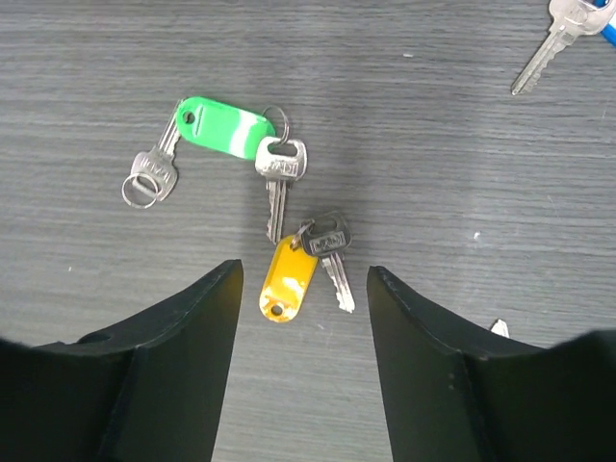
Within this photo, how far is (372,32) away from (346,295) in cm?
12.7

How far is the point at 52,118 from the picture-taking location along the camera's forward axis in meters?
0.197

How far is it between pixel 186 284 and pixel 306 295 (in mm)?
66

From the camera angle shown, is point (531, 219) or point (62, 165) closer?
point (531, 219)

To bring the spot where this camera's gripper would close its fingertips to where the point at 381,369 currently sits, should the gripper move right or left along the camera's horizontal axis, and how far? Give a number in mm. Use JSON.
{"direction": "right", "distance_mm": 27}

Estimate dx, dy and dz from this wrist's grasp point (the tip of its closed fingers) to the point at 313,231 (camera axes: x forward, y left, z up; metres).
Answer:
(0.041, -0.005, 0.017)

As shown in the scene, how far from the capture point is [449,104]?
0.569 ft

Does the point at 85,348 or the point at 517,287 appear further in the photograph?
the point at 517,287

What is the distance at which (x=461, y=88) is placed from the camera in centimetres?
17.1

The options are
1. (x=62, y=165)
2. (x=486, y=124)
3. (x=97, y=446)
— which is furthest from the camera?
(x=62, y=165)

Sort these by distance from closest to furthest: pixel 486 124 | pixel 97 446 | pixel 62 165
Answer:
pixel 97 446, pixel 486 124, pixel 62 165

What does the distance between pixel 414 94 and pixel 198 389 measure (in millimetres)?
151

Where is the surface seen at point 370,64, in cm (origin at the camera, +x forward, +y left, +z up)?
(17.4, -2.8, 7.7)

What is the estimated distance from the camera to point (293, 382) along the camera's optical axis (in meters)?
0.208

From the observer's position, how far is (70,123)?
19.6 cm

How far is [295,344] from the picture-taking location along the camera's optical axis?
20.3cm

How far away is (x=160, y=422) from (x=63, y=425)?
2.6 cm

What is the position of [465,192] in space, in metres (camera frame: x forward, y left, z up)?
(0.179, -0.074, 0.018)

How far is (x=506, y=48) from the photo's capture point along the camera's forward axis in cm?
16.6

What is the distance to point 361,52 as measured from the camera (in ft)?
0.570

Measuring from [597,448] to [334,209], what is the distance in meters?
0.155

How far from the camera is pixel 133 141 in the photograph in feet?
0.635

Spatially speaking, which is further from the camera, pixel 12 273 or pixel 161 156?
pixel 12 273

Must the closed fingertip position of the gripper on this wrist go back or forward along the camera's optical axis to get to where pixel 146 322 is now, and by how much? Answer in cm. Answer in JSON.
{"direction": "back", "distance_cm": 6.2}

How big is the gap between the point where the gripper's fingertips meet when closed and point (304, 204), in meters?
0.051

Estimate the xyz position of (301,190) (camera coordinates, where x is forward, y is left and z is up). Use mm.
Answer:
(188, 4, 20)

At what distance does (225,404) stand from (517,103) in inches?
8.56
